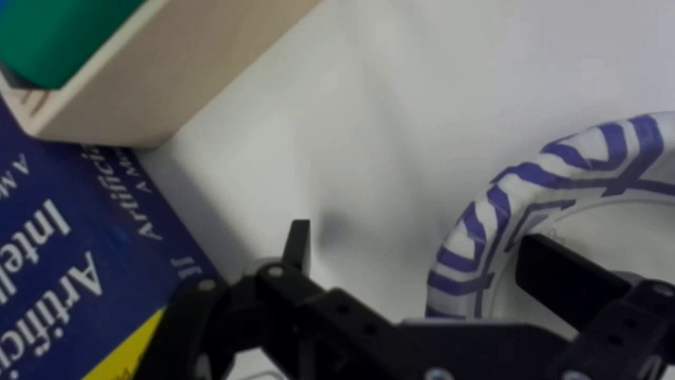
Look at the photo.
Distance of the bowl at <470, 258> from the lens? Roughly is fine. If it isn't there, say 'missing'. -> About 12 centimeters
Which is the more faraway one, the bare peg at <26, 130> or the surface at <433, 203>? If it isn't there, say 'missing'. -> missing
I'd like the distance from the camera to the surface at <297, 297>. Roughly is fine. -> About 10 centimeters
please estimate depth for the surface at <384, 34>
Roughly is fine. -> About 16 centimeters
